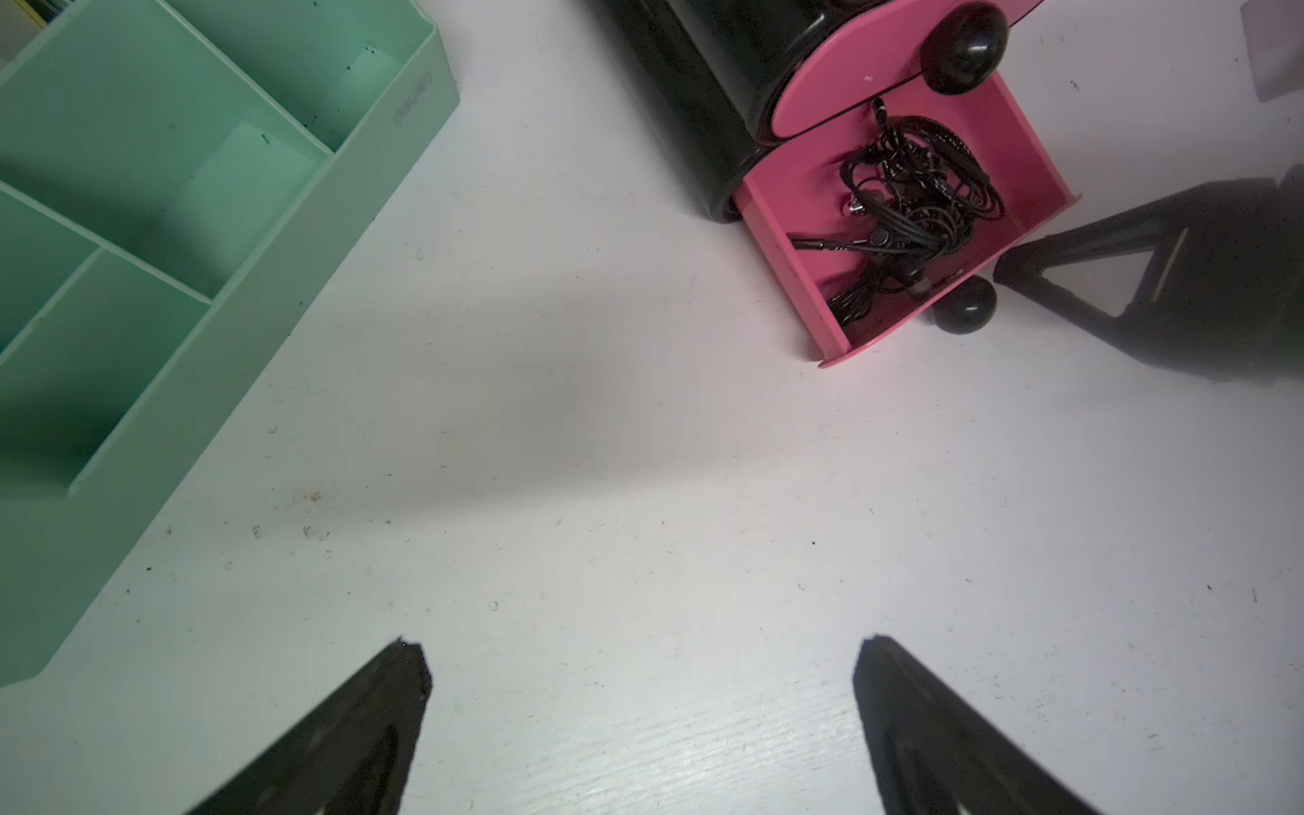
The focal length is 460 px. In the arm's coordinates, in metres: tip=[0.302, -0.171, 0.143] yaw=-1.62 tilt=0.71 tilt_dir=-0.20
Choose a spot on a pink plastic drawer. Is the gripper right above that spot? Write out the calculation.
Pink plastic drawer: at (790, 196)
Where the gripper would land: (609, 578)
Offset right in the image ≈ 0.102 m
Offset up in the image ≈ 0.199 m
Image right, in the arm's axes = (cos(yaw), sin(yaw)) = (cos(-1.62), sin(-1.62)) = (-0.049, -0.999)
Image up, in the arm's axes = (-sin(yaw), cos(yaw)) = (0.999, -0.049)
Move = offset right × image right + offset up × image up = 0.102 × (-0.049, -0.999) + 0.199 × (0.999, -0.049) = (0.194, -0.112) m
Goal = tip + move = (0.302, -0.171) + (0.194, -0.112) = (0.496, -0.283) m
Length of the move = √(0.194² + (-0.112)²) = 0.224 m
Lined up (within 0.02 m)? 0.224 ≥ 0.02, so no
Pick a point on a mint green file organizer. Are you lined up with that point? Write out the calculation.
Mint green file organizer: at (214, 134)
Where the gripper would land: (609, 578)
Offset right in the image ≈ -0.189 m
Offset up in the image ≈ 0.191 m
Image right, in the arm's axes = (cos(yaw), sin(yaw)) = (cos(-1.62), sin(-1.62)) = (-0.049, -0.999)
Image up, in the arm's axes = (-sin(yaw), cos(yaw)) = (0.999, -0.049)
Move = offset right × image right + offset up × image up = -0.189 × (-0.049, -0.999) + 0.191 × (0.999, -0.049) = (0.200, 0.179) m
Goal = tip + move = (0.302, -0.171) + (0.200, 0.179) = (0.502, 0.008) m
Length of the move = √(0.200² + 0.179²) = 0.268 m
Lined up (within 0.02 m)? 0.268 ≥ 0.02, so no
